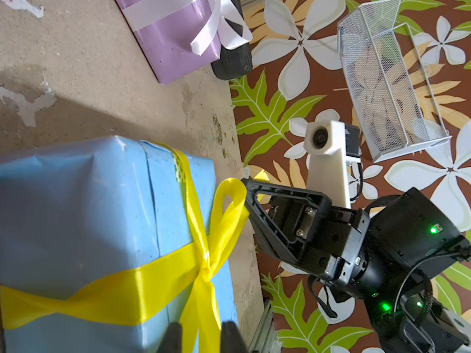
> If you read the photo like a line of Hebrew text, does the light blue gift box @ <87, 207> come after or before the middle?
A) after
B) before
A) after
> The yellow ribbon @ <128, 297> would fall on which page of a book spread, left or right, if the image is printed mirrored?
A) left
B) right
B) right
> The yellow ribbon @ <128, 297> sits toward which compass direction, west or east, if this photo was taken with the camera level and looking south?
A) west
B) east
B) east
